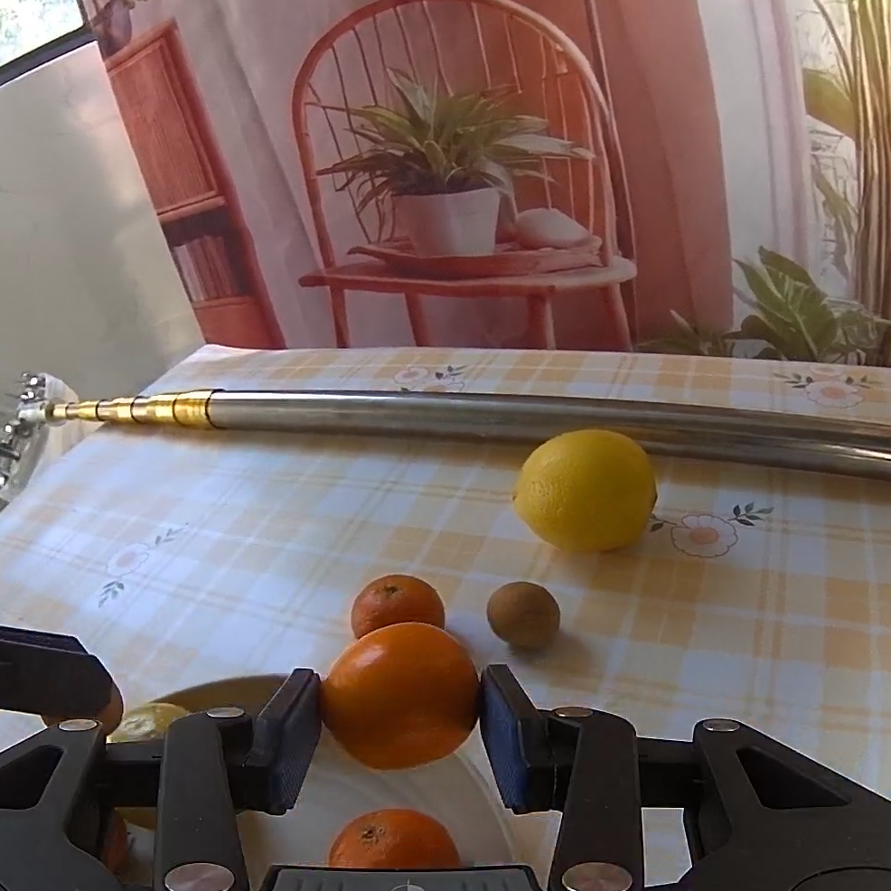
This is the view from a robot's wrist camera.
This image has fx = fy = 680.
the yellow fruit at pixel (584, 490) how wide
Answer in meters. 0.062
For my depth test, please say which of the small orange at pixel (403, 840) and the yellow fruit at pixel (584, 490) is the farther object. yellow fruit
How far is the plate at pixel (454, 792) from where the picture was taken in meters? 0.200
